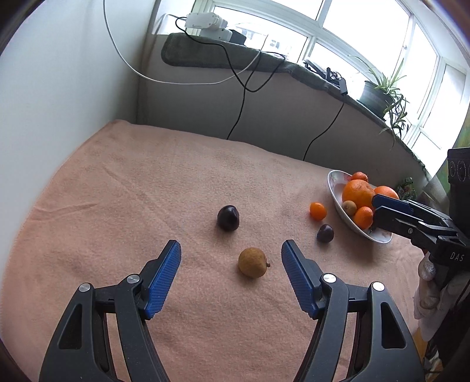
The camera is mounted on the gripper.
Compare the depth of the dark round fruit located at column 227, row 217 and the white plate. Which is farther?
the white plate
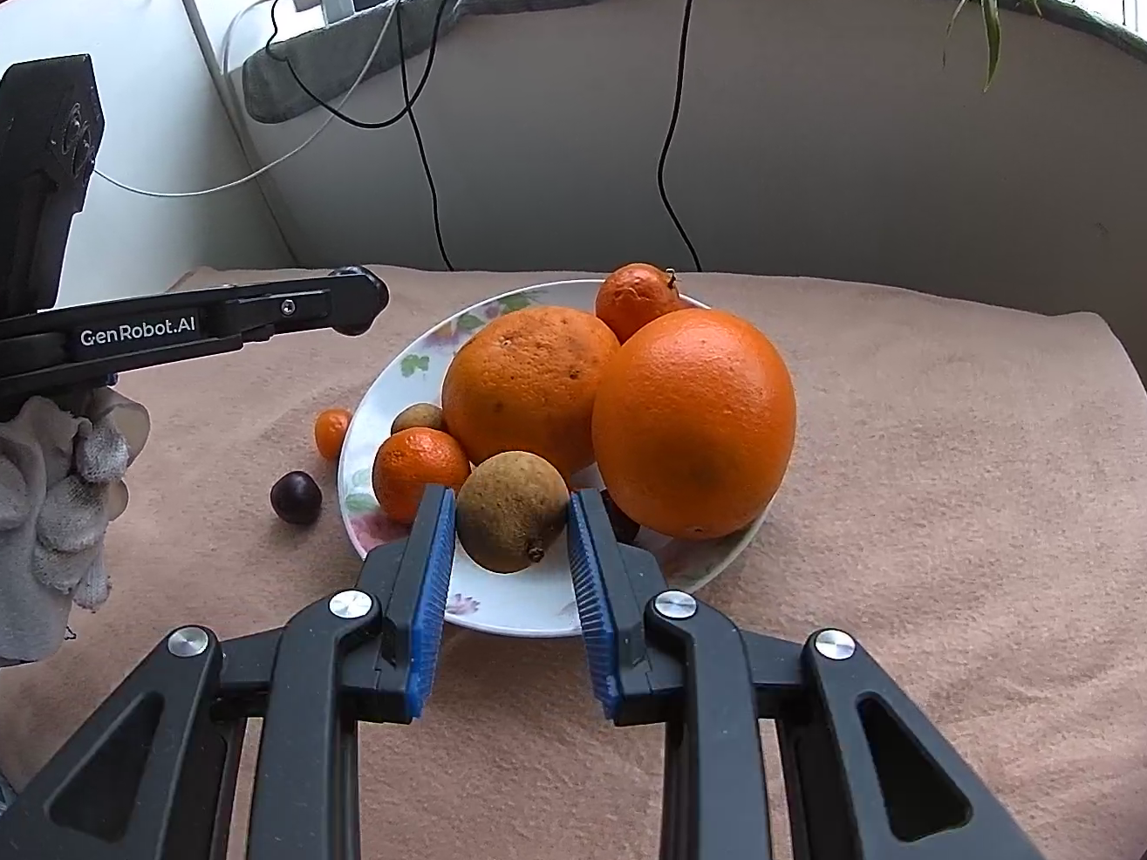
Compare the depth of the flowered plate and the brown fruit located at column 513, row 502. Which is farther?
the flowered plate
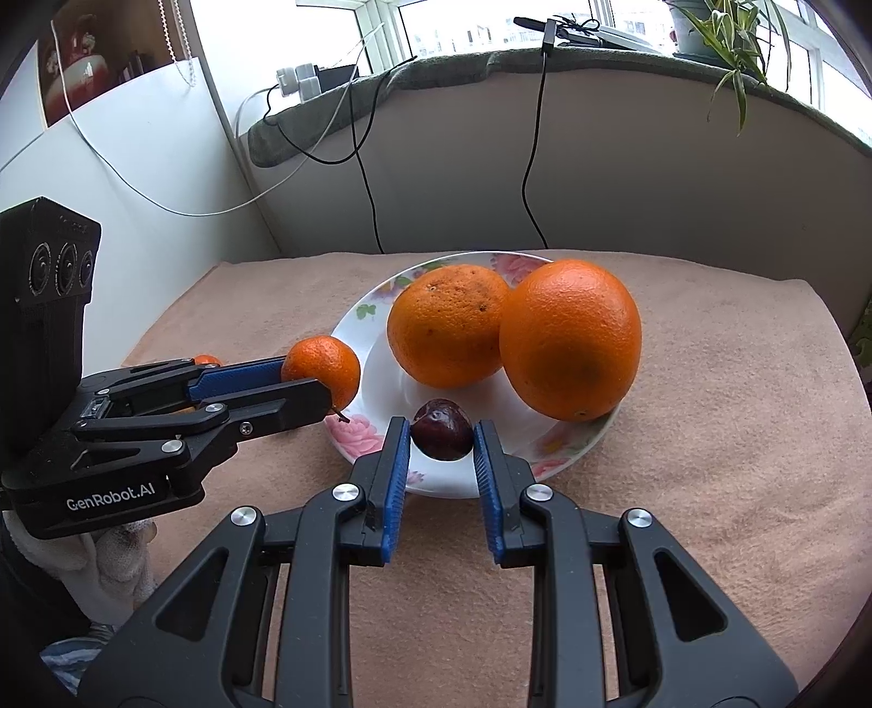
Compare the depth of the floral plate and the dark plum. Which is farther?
the floral plate
